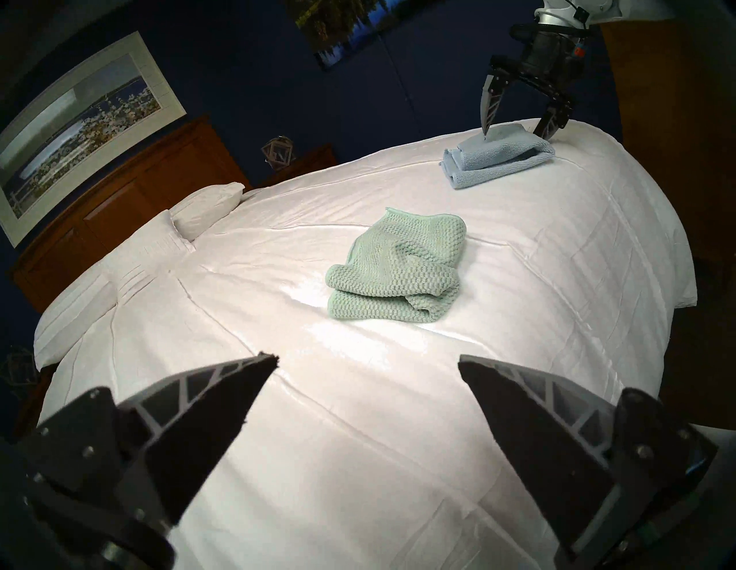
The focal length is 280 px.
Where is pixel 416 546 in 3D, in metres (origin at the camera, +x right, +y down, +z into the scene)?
(0.030, 0.159, 0.144)

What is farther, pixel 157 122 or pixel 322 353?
pixel 157 122

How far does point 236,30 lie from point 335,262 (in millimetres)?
2323

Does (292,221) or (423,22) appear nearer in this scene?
(292,221)

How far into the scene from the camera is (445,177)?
1.432ft

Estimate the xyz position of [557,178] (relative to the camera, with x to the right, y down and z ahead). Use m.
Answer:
(0.247, -0.135, 0.330)

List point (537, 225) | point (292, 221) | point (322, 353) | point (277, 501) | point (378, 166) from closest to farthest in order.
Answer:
point (277, 501)
point (322, 353)
point (537, 225)
point (292, 221)
point (378, 166)

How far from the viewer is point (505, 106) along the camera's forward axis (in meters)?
1.09

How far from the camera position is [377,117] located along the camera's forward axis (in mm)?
1553

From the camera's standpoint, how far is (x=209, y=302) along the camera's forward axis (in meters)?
0.47

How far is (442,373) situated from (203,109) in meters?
2.26

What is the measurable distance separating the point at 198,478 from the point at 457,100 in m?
1.54

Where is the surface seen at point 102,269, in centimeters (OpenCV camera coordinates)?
(-109.8, -5.9, 99.3)

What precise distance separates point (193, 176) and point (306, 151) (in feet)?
2.73

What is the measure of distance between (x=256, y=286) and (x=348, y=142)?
1670 millimetres

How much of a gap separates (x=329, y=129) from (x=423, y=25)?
92.7 centimetres

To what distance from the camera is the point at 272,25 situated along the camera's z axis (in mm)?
1449

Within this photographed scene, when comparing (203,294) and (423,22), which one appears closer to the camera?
(203,294)

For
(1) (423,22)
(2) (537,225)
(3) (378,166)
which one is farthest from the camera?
(1) (423,22)

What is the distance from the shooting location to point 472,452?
0.581ft

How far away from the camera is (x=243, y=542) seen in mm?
149

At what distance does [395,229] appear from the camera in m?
0.32

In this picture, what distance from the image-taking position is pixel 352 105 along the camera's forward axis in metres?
1.59
